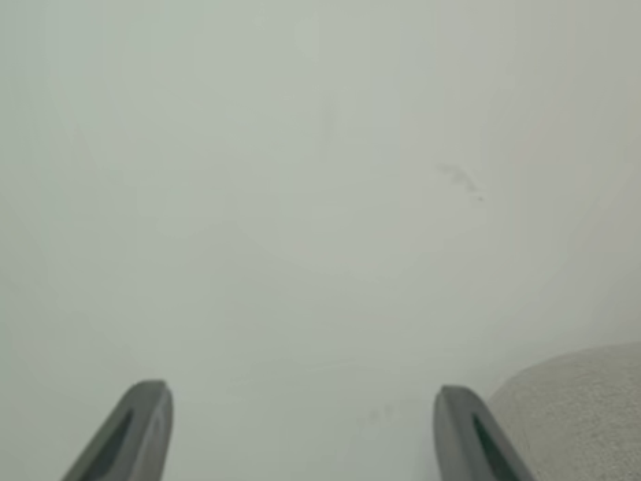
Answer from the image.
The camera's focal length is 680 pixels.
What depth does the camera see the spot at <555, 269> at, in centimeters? 59.4 centimeters
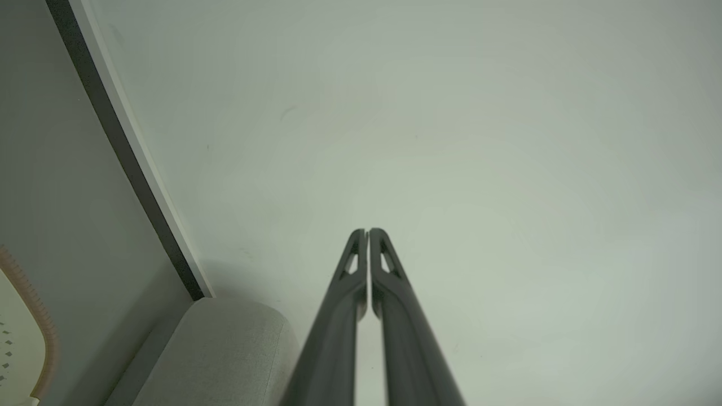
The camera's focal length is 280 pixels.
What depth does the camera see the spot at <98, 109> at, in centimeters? 50.3 centimeters
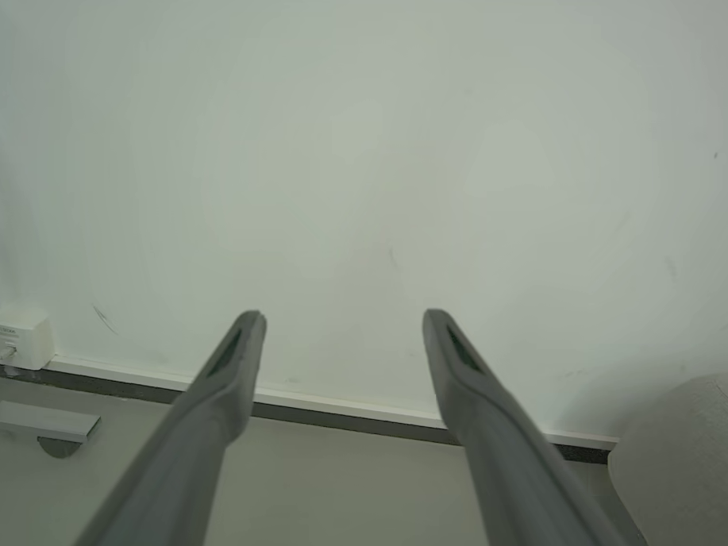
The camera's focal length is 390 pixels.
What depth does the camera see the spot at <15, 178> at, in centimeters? 53.5 centimeters
